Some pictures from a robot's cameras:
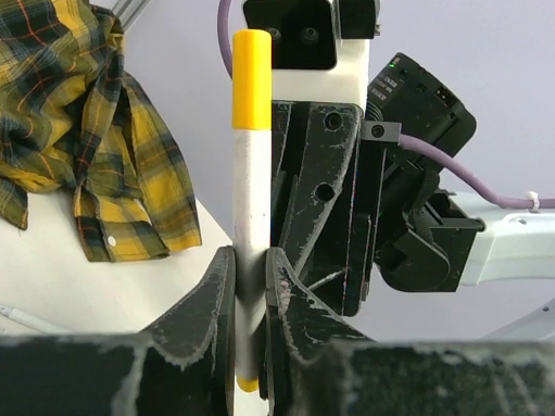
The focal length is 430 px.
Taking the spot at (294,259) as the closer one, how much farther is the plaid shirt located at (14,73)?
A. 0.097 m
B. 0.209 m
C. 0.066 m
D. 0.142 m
B
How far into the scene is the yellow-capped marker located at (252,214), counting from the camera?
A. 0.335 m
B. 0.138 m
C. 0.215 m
B
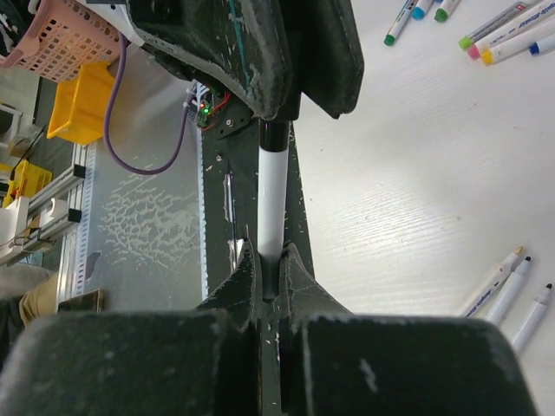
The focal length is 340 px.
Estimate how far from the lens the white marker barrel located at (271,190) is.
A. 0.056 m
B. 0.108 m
B
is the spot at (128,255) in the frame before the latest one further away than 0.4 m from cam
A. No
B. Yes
B
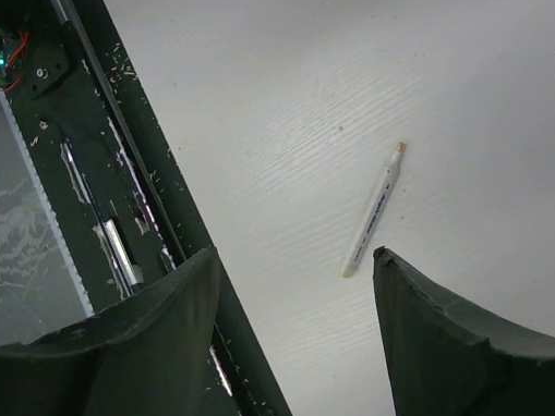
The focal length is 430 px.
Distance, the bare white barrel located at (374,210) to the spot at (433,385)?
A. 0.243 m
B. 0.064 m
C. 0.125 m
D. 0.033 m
A
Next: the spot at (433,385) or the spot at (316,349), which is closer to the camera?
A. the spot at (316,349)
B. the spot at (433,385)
B
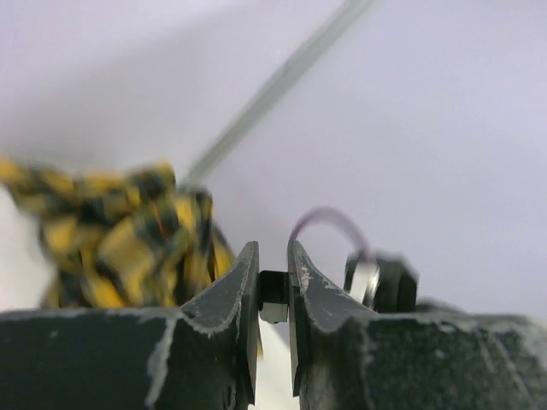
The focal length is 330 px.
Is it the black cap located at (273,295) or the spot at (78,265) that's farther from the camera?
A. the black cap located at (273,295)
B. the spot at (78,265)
B
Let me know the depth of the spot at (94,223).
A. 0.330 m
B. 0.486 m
B
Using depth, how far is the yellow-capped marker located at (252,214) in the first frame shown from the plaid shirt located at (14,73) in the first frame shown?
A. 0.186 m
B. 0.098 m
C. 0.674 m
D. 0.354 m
D
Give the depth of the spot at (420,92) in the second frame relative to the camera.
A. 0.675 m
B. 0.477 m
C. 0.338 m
C
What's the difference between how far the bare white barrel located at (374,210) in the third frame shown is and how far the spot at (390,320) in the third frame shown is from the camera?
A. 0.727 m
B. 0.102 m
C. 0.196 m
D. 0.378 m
C
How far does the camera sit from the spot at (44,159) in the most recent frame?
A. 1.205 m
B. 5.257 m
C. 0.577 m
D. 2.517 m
C
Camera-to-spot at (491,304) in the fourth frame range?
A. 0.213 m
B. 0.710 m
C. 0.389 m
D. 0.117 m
B
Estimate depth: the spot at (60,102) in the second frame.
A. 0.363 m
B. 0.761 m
B
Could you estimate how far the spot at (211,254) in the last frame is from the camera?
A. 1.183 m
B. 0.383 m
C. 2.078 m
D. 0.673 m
D
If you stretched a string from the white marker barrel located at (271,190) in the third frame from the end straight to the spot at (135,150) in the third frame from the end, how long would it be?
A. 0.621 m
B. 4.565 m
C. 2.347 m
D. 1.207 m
A
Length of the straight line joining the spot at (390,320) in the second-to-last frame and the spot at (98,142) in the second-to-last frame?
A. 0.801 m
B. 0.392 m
B
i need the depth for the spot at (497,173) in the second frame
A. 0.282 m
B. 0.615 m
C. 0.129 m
A
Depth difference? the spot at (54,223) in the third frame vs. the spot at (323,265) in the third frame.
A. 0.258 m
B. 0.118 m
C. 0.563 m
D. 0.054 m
B
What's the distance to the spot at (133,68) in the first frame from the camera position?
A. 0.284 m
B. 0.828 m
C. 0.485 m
B
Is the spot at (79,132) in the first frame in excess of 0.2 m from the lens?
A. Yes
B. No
A
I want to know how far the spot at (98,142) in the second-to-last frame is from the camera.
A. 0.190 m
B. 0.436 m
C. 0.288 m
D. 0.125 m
B
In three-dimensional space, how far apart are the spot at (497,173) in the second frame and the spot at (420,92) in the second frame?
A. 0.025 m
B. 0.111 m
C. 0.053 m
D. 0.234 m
B
